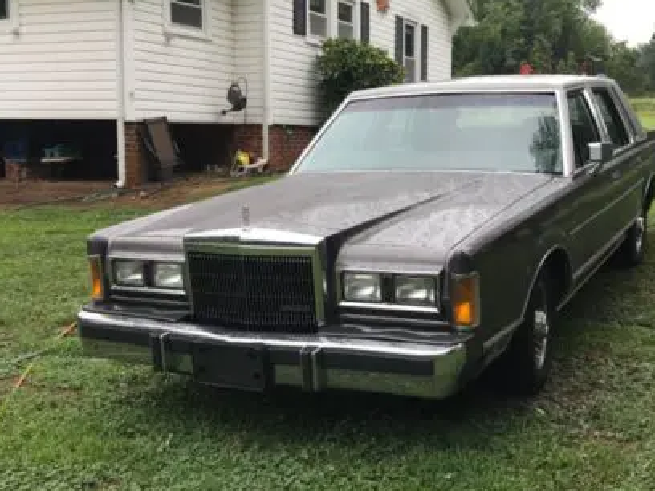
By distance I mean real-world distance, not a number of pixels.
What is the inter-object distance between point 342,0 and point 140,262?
13386 millimetres

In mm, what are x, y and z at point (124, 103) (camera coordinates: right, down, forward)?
(-2746, -1927, 12107)

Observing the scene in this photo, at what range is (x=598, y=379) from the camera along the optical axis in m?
4.37

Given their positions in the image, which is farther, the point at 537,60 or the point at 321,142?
the point at 537,60

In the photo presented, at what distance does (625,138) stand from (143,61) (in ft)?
25.3

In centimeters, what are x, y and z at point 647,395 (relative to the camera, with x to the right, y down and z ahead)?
(155, 73, 411)

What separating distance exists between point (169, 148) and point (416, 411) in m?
9.36

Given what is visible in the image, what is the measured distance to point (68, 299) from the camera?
6262 mm

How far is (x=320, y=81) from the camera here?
50.8 ft

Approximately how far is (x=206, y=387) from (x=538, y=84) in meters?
2.67

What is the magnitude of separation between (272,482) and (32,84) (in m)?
10.8

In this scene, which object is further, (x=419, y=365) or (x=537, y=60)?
(x=537, y=60)

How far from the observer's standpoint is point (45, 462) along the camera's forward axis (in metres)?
3.63

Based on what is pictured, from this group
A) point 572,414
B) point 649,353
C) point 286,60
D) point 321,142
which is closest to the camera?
point 572,414

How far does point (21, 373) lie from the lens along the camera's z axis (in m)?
4.74

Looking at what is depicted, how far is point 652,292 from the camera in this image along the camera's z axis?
6.06 meters

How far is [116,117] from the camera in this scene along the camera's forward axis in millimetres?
12270

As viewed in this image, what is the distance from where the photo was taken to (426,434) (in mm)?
3749

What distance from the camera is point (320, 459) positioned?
11.6 ft

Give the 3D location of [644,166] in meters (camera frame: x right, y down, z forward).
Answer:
(2.53, -0.64, 6.79)

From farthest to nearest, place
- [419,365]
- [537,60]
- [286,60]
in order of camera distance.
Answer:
[537,60], [286,60], [419,365]

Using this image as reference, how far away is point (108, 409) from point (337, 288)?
55.5 inches

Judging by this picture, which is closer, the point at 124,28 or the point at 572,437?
the point at 572,437
